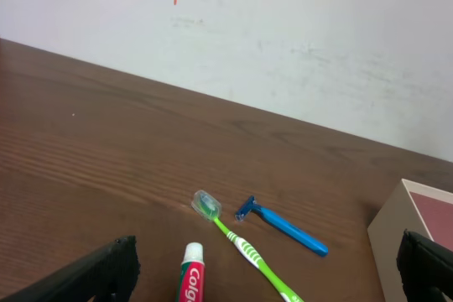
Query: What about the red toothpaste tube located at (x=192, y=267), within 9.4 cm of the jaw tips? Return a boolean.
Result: False
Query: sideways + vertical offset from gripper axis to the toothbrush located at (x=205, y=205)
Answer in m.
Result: Left: 0.066 m; down: 0.121 m.
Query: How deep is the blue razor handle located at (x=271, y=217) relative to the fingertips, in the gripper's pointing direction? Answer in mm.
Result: 188 mm.
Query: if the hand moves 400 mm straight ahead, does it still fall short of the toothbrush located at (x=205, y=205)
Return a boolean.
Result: False
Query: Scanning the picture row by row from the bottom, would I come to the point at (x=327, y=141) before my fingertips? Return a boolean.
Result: False.
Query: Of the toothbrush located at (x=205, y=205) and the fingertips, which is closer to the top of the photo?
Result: The toothbrush located at (x=205, y=205).
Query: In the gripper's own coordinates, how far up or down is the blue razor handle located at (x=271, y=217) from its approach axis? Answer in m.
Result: Down: 0.142 m.
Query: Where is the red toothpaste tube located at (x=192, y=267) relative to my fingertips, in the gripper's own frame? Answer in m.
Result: Left: 0.062 m; down: 0.124 m; forward: 0.099 m.
